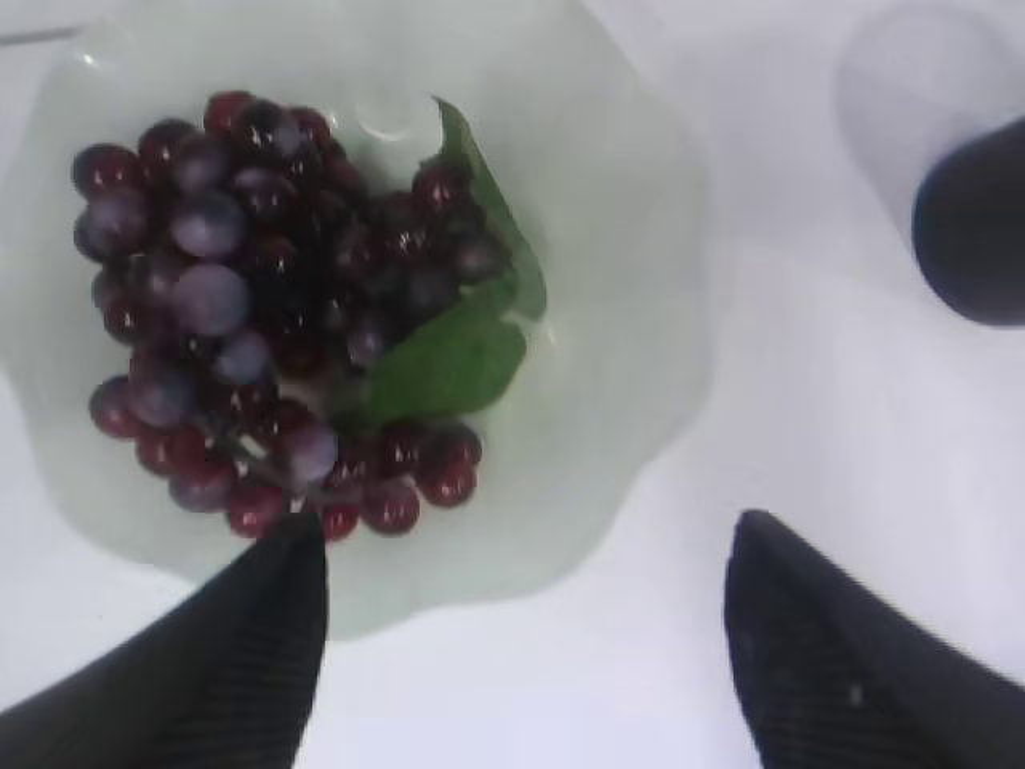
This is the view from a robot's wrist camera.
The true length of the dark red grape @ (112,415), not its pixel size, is 1.6 centimetres.
